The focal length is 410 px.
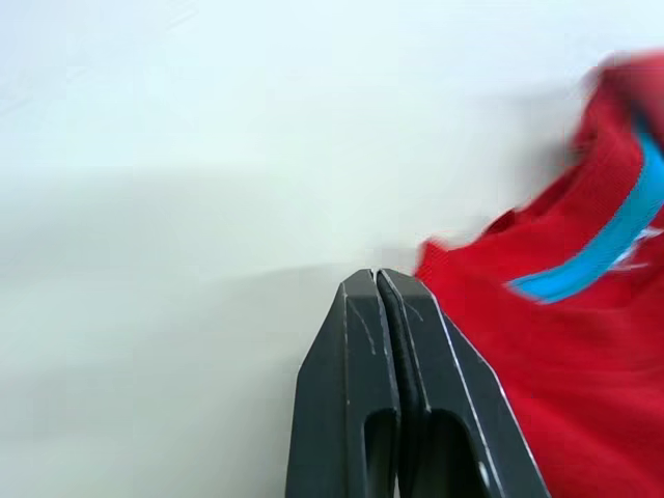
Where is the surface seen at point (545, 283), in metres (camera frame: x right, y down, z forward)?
(0.063, 0.010, 0.119)

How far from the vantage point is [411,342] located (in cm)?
6.4

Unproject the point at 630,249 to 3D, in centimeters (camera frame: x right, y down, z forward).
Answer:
(9.6, 0.0, 12.9)

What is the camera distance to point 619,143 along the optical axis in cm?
13.4

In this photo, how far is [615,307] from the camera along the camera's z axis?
118 millimetres

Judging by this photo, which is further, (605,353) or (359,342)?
(605,353)

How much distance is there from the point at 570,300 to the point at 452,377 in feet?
0.259

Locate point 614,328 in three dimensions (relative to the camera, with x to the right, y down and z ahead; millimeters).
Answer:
(78, 22, 111)

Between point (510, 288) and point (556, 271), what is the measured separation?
1.8 cm

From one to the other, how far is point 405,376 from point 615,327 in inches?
3.28

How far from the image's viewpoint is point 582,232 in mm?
128

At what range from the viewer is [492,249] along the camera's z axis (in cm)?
12.3

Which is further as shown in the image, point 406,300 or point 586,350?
point 586,350

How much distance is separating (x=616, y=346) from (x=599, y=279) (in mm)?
24

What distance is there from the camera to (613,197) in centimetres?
13.1

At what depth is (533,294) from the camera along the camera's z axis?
0.117 m

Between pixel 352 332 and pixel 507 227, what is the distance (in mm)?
93

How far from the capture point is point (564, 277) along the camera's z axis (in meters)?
0.121

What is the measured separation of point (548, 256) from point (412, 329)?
3.14 inches

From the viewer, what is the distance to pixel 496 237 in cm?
12.5
